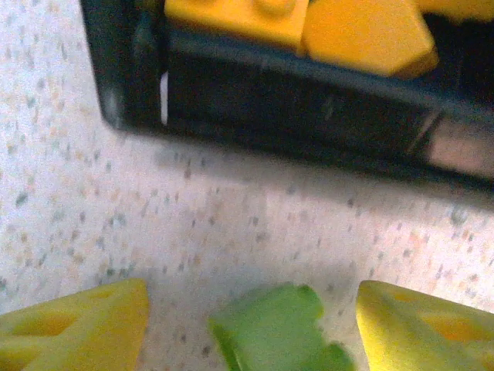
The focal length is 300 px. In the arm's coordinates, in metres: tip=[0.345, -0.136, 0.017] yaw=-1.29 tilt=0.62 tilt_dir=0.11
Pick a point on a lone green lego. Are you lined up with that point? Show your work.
Lone green lego: at (270, 333)
Spot straight below the gripper: (251, 295)
Error right in the image ≈ 0.004 m
Error up in the image ≈ -0.007 m
Image right, in the arm's axes = (cos(yaw), sin(yaw)) = (cos(-1.29), sin(-1.29)) = (0.277, -0.961)
Image up, in the arm's axes = (-sin(yaw), cos(yaw)) = (0.961, 0.277)
Move = error right × image right + error up × image up = 0.004 × (0.277, -0.961) + (-0.007) × (0.961, 0.277) = (-0.006, -0.006) m
New position = tip + move = (0.345, -0.136) + (-0.006, -0.006) = (0.339, -0.142) m
Distance to move = √((-0.006)² + (-0.006)²) = 0.008 m
Lined up (within 0.02 m)? 0.008 < 0.02, so yes
